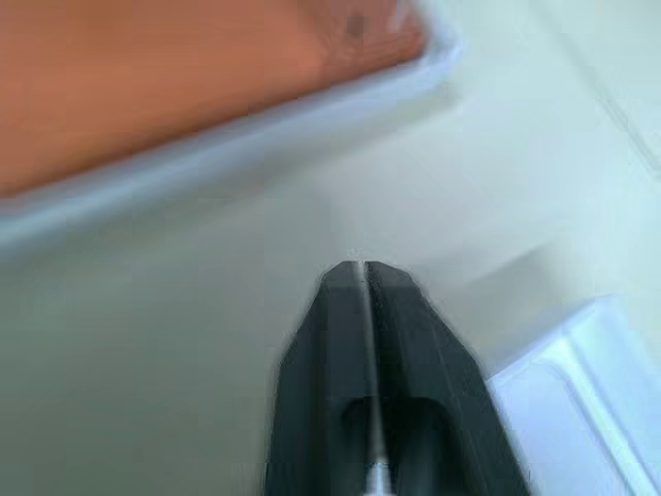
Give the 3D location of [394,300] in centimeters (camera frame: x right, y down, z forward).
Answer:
(1.3, 1.0, 7.4)

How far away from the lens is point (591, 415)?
0.442 feet

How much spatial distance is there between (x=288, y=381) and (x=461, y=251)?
3.88 inches

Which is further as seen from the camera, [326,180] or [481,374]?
[326,180]

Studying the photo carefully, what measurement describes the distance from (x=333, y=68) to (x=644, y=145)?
0.582ft

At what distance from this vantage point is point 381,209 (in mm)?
143

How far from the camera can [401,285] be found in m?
0.079

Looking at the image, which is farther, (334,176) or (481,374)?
(334,176)

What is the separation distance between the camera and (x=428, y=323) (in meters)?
0.070

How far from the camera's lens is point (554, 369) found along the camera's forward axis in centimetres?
13.7

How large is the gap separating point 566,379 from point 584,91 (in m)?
0.150

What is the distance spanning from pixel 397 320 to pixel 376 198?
8.0cm

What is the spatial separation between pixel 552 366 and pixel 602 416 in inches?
0.89

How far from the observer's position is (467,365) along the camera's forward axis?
65mm

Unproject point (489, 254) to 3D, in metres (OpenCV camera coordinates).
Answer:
(0.059, 0.003, 0.147)

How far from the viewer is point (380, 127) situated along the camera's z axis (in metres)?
0.154

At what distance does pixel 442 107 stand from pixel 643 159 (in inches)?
4.66

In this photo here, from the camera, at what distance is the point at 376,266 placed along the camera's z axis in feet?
0.291

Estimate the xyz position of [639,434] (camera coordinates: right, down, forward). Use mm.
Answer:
(104, 62, 133)

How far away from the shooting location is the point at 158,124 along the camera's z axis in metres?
0.110
